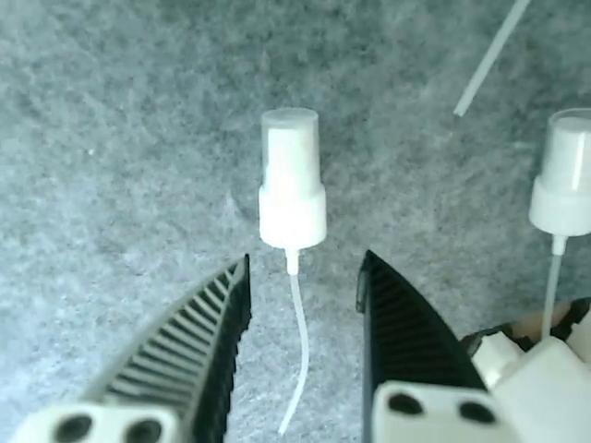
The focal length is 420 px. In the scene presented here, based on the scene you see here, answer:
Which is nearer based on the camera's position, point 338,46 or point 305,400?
point 338,46

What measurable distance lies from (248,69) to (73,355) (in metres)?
0.130

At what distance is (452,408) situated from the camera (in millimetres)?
73

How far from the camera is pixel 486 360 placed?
0.665 feet

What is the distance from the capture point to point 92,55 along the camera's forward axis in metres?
0.116

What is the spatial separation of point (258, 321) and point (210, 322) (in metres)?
0.078

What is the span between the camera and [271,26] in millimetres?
120

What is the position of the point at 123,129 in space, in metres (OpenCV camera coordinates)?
(-0.050, -0.027, 0.128)

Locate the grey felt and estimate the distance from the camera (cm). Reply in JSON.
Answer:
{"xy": [112, 138], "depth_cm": 12.8}

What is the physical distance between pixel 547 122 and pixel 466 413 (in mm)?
124

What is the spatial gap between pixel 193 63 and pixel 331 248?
84 millimetres

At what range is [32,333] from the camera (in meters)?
0.158

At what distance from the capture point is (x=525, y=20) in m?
0.132

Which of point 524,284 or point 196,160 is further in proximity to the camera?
point 524,284

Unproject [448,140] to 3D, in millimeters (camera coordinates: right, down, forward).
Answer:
(57, -28, 150)

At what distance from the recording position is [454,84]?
0.140 m

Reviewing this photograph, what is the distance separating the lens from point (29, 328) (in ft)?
0.514

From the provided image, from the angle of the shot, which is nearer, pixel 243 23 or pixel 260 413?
pixel 243 23
